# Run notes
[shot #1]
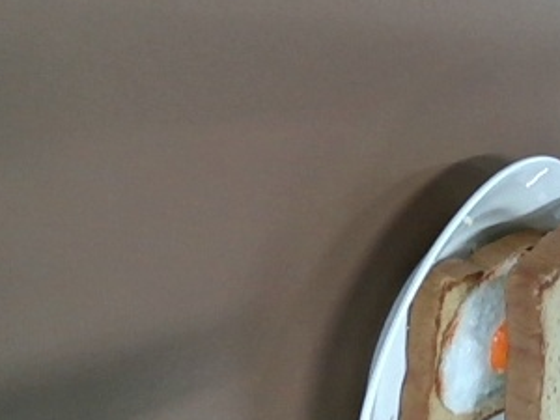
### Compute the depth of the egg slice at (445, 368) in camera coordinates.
Around 34.9 cm

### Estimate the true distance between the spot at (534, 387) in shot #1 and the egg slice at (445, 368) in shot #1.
Around 4.5 cm

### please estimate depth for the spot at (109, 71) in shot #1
Around 20.3 cm

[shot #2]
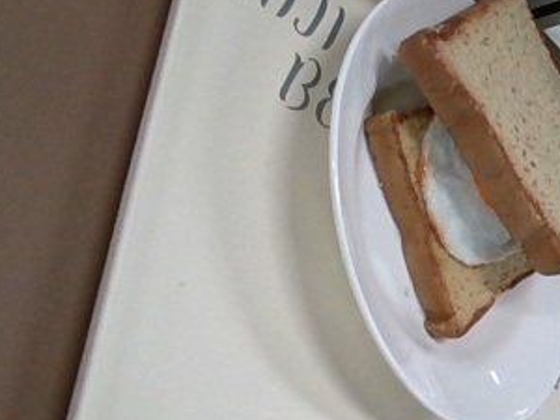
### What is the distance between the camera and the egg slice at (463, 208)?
Around 34.9 cm

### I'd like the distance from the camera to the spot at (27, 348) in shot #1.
Around 21.0 cm

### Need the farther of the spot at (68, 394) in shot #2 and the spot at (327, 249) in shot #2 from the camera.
The spot at (327, 249) in shot #2

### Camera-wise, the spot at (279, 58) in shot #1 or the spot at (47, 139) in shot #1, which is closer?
The spot at (47, 139) in shot #1

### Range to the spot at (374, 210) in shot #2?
Around 34.9 cm

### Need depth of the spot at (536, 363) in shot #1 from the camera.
Around 32.8 cm

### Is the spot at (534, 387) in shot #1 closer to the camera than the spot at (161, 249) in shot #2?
No

